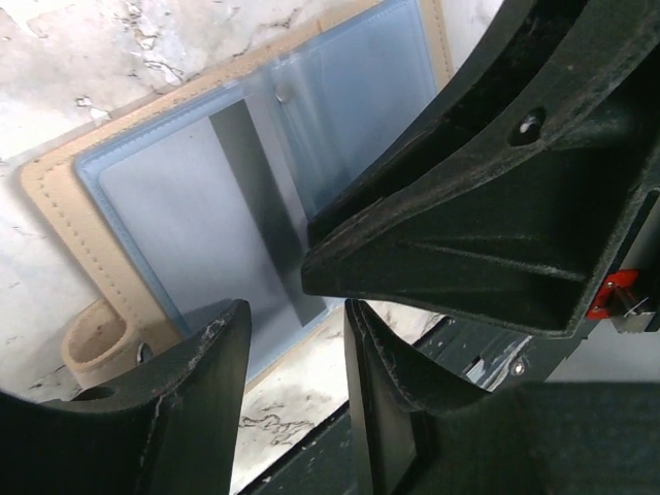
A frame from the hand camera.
The spot at (144,389) has a depth from the camera of 2.9 inches.
Comparing the spot at (256,104) and the spot at (51,252), the smaller distance from the camera belongs to the spot at (51,252).
Measured in 3D, the distance from the spot at (431,108) to the spot at (630,272) is 2.7 inches.
Seen from the camera, the spot at (233,438) lies at a depth of 4.3 inches.
The estimated depth of the spot at (630,272) from the camera is 4.6 inches.
From the look of it, the spot at (431,108) is 5.2 inches from the camera.
